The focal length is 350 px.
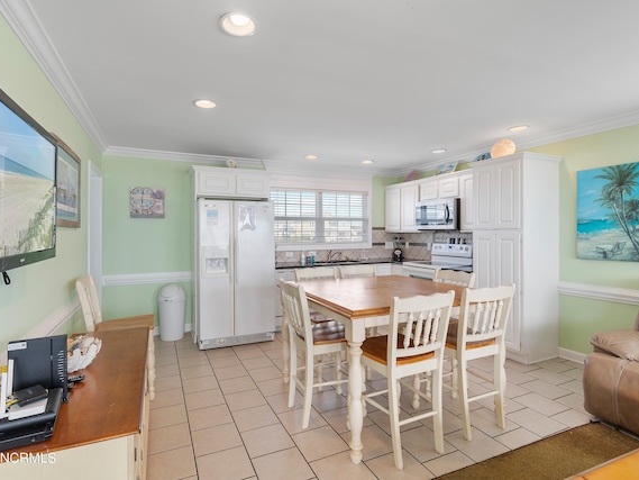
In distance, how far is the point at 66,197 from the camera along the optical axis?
8.58 ft

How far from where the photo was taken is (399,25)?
5.96 ft

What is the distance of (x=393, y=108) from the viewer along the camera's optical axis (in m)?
3.02

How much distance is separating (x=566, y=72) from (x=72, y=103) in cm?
355

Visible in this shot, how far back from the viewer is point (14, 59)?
168 cm

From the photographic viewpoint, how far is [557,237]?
380 cm

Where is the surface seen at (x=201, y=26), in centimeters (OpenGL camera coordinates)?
(-61, 111, -181)

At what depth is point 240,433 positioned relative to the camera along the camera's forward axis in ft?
7.88

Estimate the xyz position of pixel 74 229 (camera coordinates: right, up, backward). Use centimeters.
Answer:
(-208, 9, -294)

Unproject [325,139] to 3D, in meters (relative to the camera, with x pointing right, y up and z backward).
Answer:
(0.06, 1.14, -4.00)

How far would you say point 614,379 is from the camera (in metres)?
2.39

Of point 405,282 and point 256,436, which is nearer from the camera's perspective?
point 256,436

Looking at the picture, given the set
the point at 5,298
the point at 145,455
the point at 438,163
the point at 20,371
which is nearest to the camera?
the point at 20,371

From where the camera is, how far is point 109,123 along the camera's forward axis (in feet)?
10.9

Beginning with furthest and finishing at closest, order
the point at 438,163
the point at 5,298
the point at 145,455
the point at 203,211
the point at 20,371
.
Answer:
the point at 438,163
the point at 203,211
the point at 145,455
the point at 5,298
the point at 20,371

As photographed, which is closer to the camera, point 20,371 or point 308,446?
point 20,371

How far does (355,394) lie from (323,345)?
17.3 inches

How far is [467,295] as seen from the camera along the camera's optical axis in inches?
86.4

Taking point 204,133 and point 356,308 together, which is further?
point 204,133

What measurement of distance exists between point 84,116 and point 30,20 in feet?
4.63

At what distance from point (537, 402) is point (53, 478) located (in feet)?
10.3

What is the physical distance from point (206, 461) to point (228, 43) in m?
2.46

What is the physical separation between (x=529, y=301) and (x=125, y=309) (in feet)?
15.3
